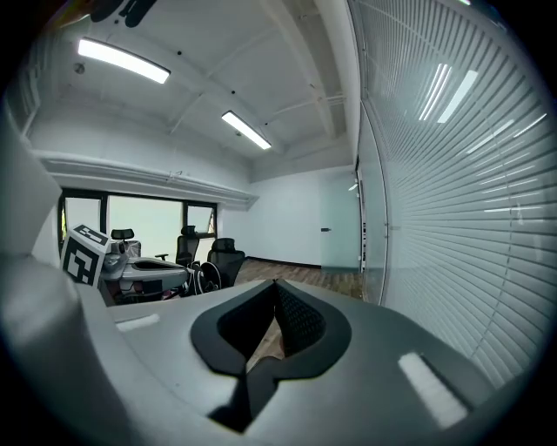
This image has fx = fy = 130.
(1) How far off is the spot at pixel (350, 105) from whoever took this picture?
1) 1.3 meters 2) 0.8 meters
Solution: 1) 1.3 meters
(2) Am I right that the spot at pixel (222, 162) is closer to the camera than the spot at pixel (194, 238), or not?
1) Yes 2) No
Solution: 2) No
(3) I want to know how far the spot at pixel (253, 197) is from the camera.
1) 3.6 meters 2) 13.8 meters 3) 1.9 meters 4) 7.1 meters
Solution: 1) 3.6 meters
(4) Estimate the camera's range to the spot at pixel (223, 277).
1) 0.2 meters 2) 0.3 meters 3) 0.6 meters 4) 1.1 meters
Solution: 4) 1.1 meters
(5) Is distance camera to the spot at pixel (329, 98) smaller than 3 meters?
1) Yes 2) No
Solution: 1) Yes
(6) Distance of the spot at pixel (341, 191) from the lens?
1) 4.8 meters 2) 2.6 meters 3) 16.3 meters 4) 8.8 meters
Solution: 2) 2.6 meters
